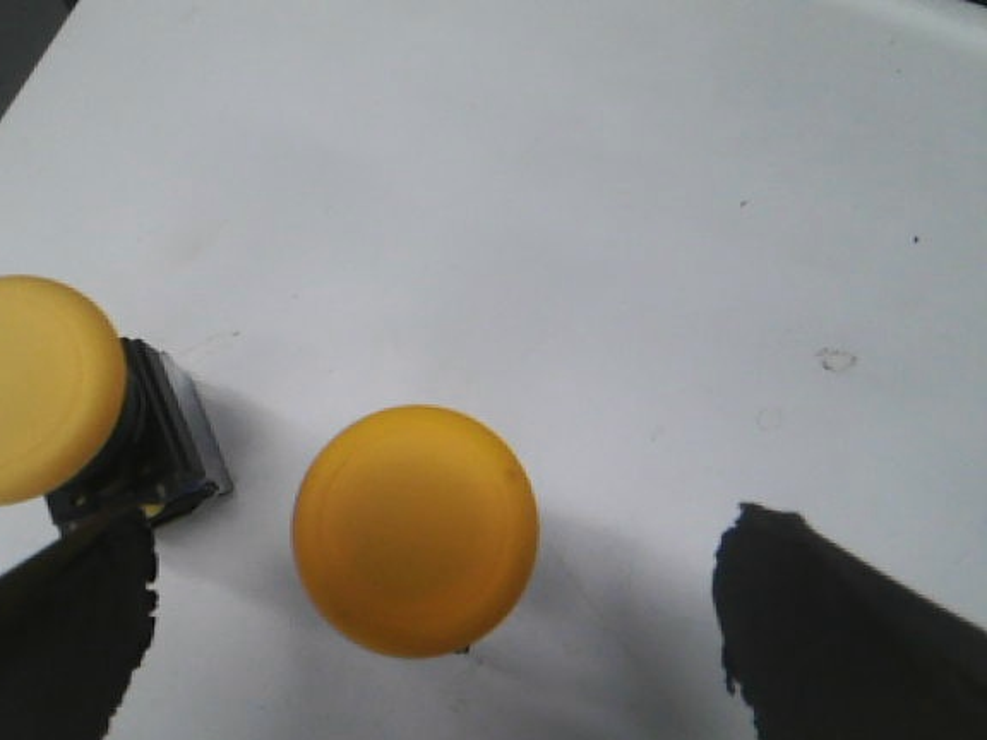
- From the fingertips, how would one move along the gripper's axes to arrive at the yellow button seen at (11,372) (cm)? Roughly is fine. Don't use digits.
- Seven centimetres left, three centimetres up, three centimetres forward.
